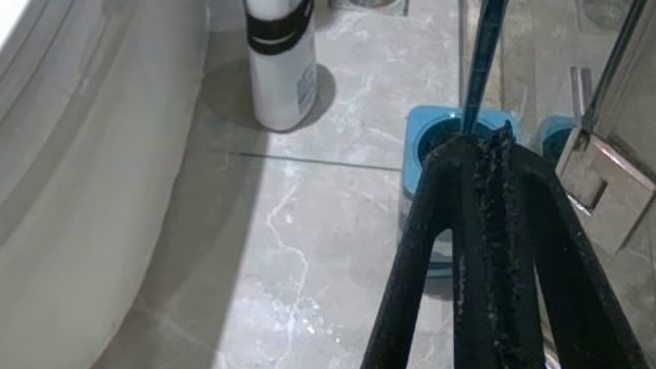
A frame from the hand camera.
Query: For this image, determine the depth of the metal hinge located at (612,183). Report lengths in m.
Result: Close to 0.528 m.
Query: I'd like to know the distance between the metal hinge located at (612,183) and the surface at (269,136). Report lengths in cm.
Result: Around 47.5 cm.
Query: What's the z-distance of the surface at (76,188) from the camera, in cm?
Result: Its depth is about 65.8 cm.
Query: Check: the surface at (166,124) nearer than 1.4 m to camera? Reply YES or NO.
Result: YES
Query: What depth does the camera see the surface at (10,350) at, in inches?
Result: Looks like 25.6 in.
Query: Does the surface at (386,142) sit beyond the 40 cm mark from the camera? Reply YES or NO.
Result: YES
